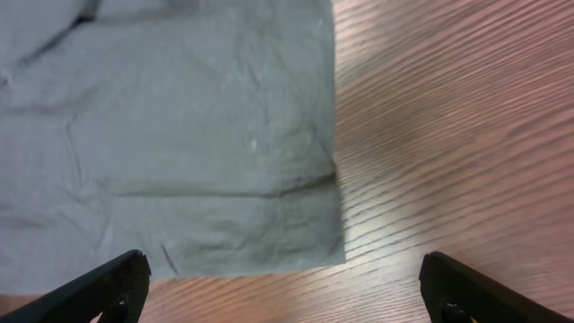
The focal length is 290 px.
* **left or right from the fingertips to the grey cloth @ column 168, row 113:** left
* **TCP approach distance the grey cloth (cm):** 18
